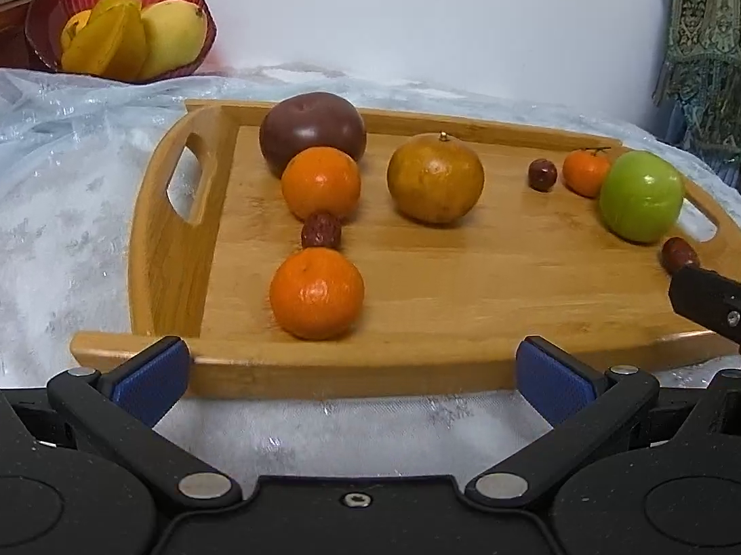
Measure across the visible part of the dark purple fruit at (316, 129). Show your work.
Real span ~ 6.5 cm
Edge pixels: (259, 140), (363, 121)
Apparent span = sqrt((363 - 259)**2 + (140 - 121)**2) = 106 px
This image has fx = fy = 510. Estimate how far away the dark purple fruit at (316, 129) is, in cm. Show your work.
Depth = focal length * real span / apparent span = 510 * 6.5 / 106 = 31.3 cm
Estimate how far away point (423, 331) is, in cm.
21.4
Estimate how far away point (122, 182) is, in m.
0.30
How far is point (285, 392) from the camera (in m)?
0.17
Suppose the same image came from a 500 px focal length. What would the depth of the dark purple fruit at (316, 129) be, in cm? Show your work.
Depth = focal length * real span / apparent span = 500 * 6.5 / 106 = 30.7 cm
